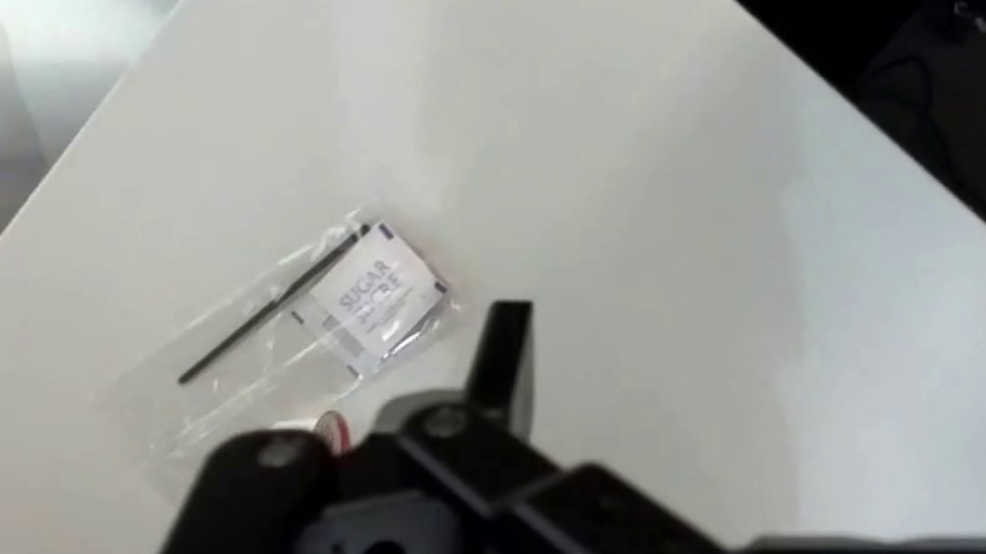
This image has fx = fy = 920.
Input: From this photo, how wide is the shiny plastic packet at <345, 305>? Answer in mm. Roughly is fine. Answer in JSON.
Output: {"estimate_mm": 70}
